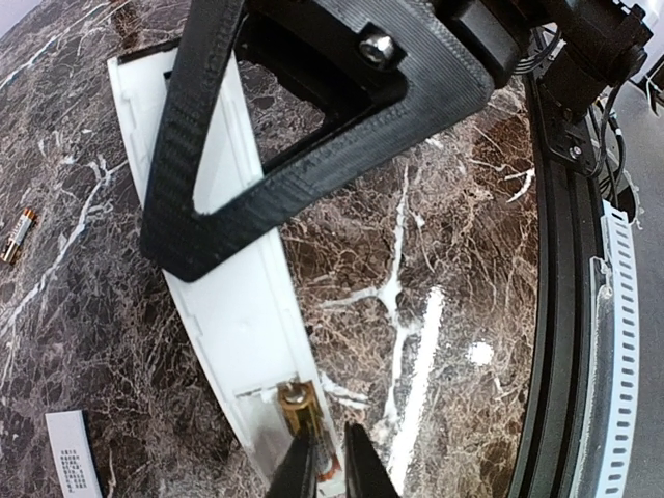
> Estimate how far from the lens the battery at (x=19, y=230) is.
Depth: 19.5 cm.
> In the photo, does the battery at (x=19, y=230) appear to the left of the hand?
yes
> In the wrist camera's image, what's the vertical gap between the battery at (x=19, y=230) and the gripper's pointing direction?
You need 2.1 cm up.
